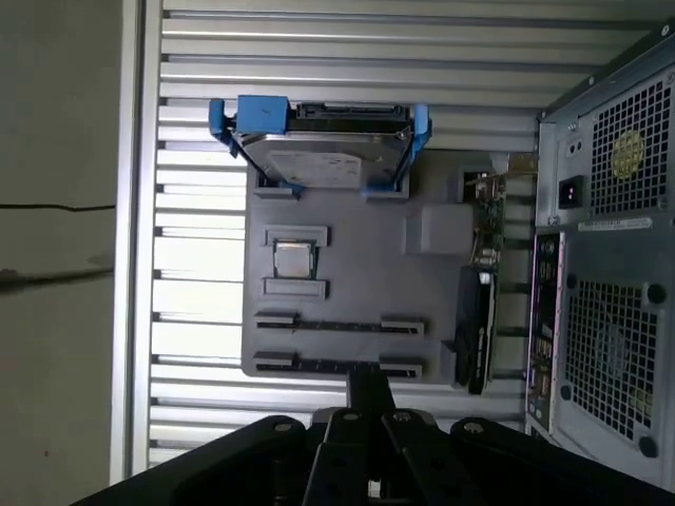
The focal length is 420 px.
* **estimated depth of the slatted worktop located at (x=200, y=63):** 37.9 centimeters
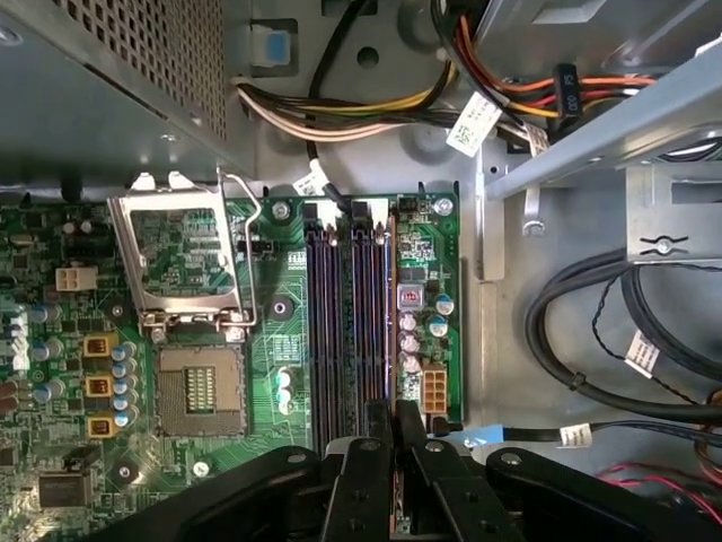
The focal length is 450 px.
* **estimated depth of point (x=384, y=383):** 19.3 centimeters
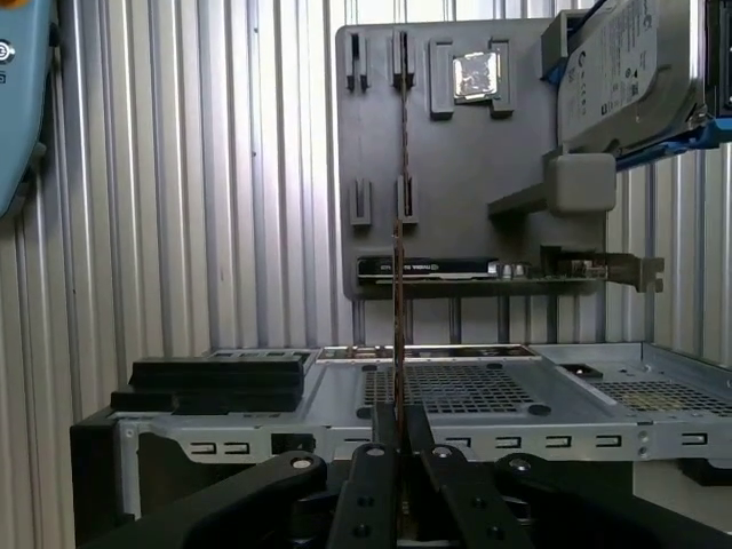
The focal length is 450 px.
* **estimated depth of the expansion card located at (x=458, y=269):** 28.7 centimeters
